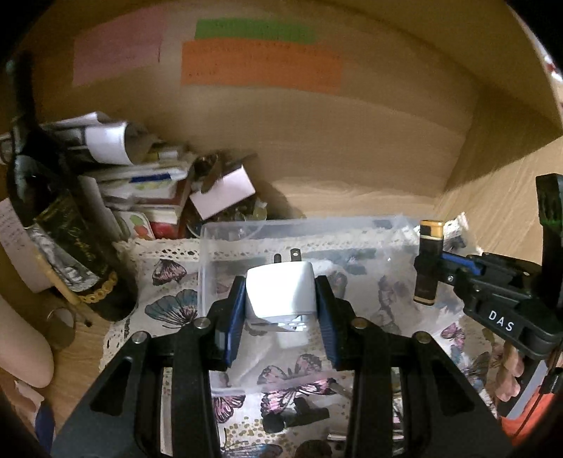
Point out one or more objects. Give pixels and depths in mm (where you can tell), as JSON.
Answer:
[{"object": "dark wine bottle", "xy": [56, 226]}, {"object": "clear plastic bin", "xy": [218, 247]}, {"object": "white plug adapter", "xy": [280, 292], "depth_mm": 100}, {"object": "lighter", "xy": [428, 261], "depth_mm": 149}]

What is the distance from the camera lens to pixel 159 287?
21.9 cm

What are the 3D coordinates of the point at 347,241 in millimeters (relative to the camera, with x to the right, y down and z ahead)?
(99, 21, 317)

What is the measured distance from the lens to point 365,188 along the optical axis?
362 mm

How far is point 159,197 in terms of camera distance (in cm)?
17.0

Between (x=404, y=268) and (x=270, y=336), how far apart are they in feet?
0.751

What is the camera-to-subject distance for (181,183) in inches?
8.22

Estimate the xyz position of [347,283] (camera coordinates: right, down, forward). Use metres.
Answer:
(0.085, 0.072, 0.265)

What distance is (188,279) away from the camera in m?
0.232

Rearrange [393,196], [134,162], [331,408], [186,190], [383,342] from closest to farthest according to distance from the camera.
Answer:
[383,342] < [331,408] < [134,162] < [186,190] < [393,196]

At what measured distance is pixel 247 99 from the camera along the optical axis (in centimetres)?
23.5

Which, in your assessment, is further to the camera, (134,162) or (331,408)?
(134,162)

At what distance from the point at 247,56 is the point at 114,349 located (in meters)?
0.370

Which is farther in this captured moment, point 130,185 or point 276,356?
point 276,356

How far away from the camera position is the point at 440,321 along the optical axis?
225 mm

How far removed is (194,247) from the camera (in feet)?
0.772

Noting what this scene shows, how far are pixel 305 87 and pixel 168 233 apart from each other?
24.3 centimetres

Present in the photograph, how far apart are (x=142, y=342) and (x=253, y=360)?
151 millimetres
